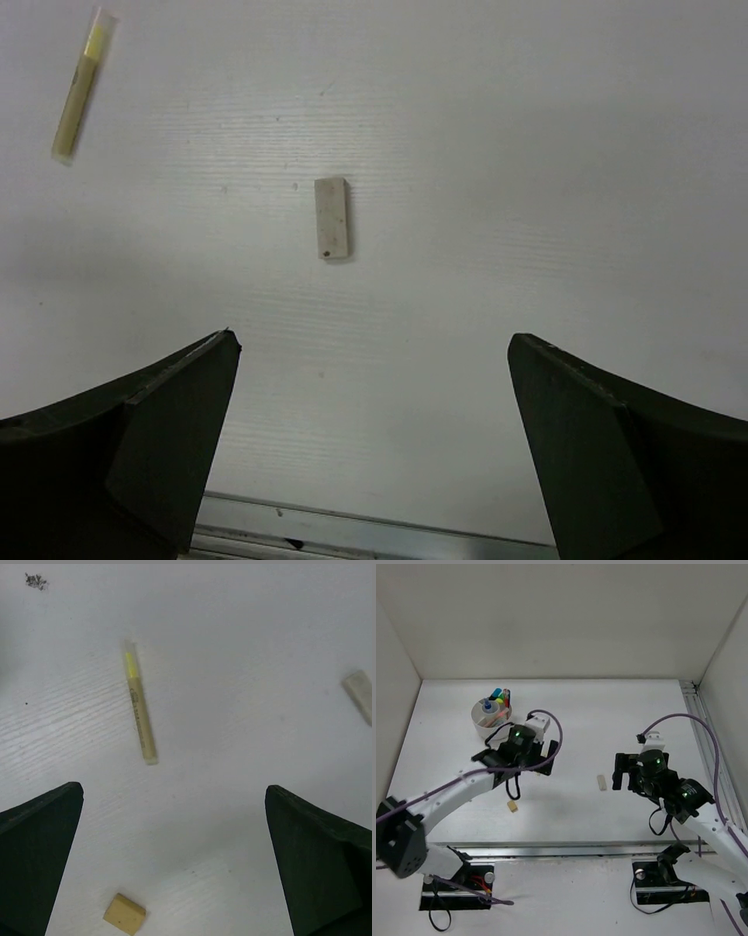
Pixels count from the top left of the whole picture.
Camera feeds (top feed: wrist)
[request] How wide is the pale eraser at x=332, y=217 from the gripper's point of view?
[reply] 2.1 cm
[request] Please, the length of the pale eraser at x=332, y=217?
[reply] 5.5 cm
[request] Give the depth of the pale eraser at x=332, y=217 relative to the camera.
[reply] 30.9 cm
